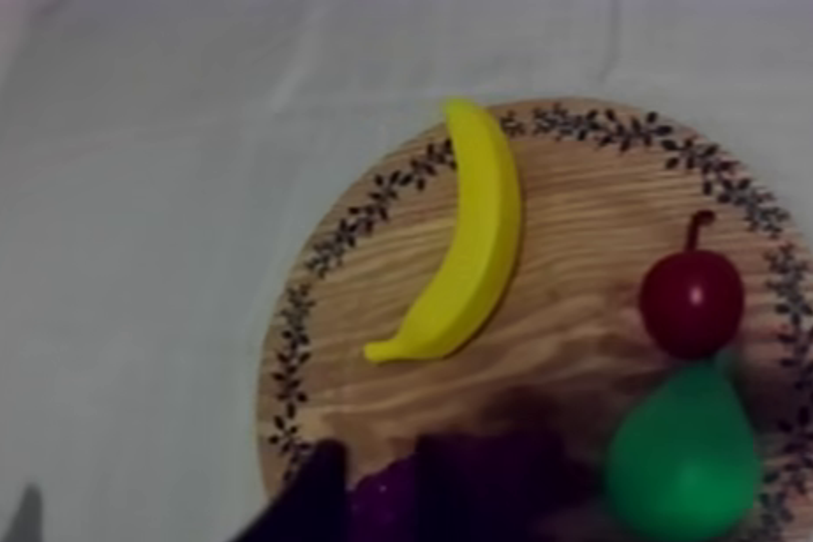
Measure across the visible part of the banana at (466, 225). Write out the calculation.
Real size: about 12.6 cm
Endpoints: (422, 359), (499, 126)
Apparent size = sqrt((499 - 422)^2 + (359 - 126)^2) = 245 px
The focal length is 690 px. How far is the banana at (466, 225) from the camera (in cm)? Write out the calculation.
Depth = focal length * real size / apparent size = 690 * 12.6 / 245 = 35.5 cm
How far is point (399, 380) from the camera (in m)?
0.366
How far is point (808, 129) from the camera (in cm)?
30.4
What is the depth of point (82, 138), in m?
0.569
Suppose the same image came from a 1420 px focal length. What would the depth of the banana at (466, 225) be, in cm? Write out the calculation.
Depth = focal length * real size / apparent size = 1420 * 12.6 / 245 = 73.0 cm
